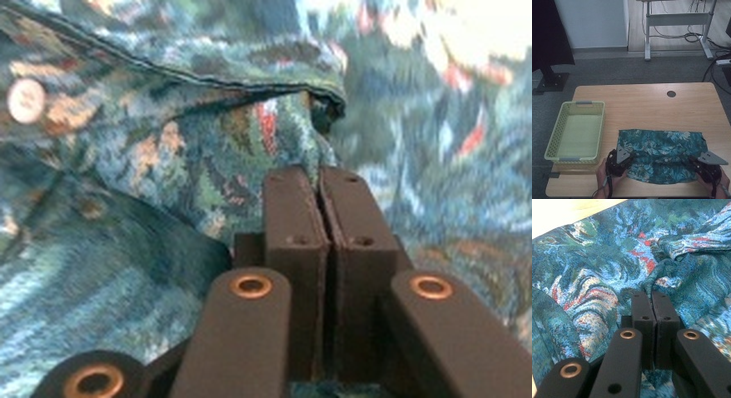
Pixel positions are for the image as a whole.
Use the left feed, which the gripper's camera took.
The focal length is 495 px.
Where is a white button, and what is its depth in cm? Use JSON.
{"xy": [26, 98], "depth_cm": 15.9}
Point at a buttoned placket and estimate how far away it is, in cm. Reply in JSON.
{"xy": [128, 101], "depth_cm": 15.2}
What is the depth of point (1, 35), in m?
0.171
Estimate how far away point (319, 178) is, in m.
0.118
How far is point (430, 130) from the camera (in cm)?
18.2
